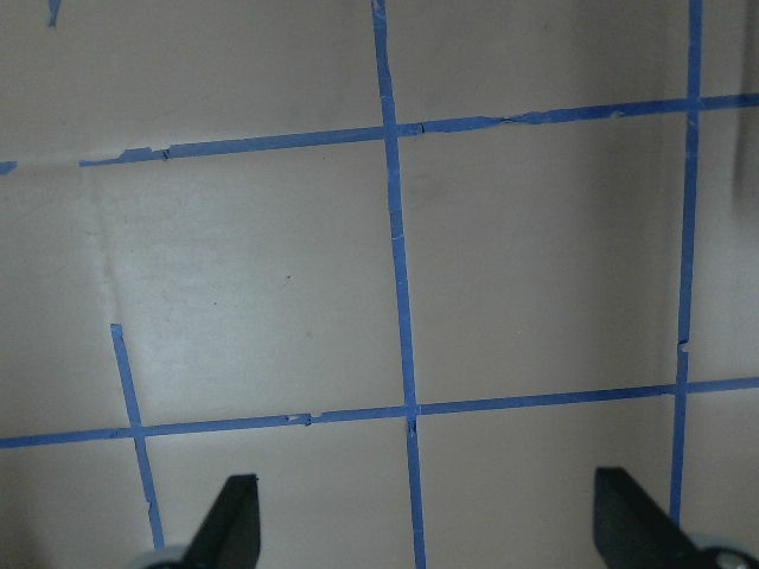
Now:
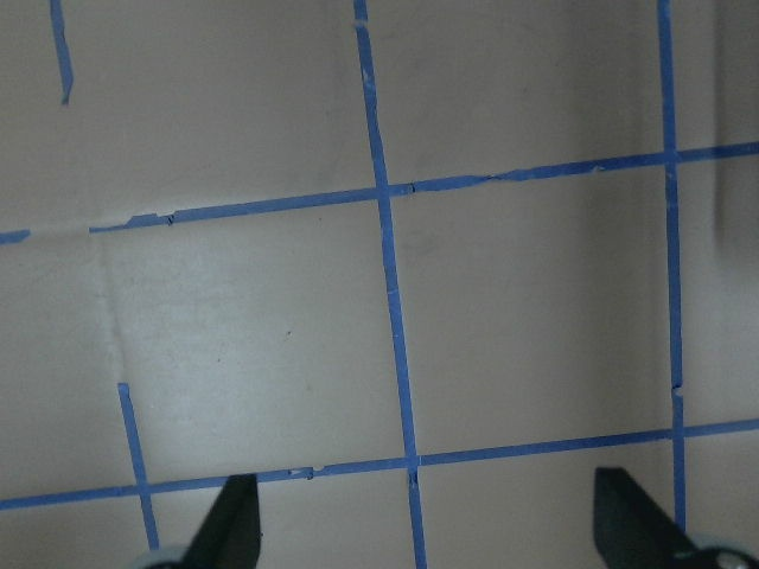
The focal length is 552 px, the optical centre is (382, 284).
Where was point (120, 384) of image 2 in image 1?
[113, 325]
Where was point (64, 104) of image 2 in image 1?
[51, 27]
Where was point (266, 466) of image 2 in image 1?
[263, 412]
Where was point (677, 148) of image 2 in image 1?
[701, 95]
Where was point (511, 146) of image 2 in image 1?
[528, 86]
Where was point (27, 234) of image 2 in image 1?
[14, 166]
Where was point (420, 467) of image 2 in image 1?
[419, 416]
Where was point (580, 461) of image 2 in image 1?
[581, 416]
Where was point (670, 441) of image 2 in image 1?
[672, 396]
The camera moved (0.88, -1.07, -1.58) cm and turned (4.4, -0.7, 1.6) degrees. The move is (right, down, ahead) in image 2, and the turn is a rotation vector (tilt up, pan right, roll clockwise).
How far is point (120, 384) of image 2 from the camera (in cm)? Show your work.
Match in image 1: (113, 325)
Lens distortion: small
Without the rotation = (113, 325) rotated by (-4.4, 0.7, -1.6) degrees = (121, 375)
Parallax in y = 375 - 384 = -9 px, too small to triangulate
Depth by eye ≈ 48.7 cm
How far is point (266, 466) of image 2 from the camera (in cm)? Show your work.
Match in image 1: (263, 412)
Lens distortion: small
Without the rotation = (263, 412) rotated by (-4.4, 0.7, -1.6) degrees = (272, 460)
Parallax in x = 272 - 266 = 6 px, too small to triangulate
Depth by eye ≈ 49.9 cm
